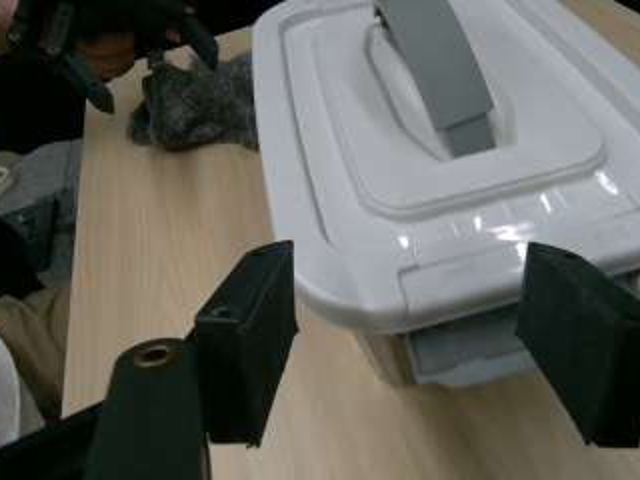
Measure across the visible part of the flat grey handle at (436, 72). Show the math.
Real size ≈ 2.6 cm
Edge pixels: (416, 83), (472, 55)
Size in the image = √((472 − 416)² + (83 − 55)²) = 63 px
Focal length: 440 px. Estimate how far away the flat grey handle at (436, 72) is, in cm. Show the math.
Distance = focal length × real size ÷ size in the image = 440 × 2.6 ÷ 63 = 18.2 cm
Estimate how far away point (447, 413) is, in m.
0.240
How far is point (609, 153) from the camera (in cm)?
17.5
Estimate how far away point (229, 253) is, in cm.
33.2
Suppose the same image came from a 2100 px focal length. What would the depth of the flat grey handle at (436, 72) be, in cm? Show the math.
Distance = focal length × real size ÷ size in the image = 2100 × 2.6 ÷ 63 = 86.7 cm
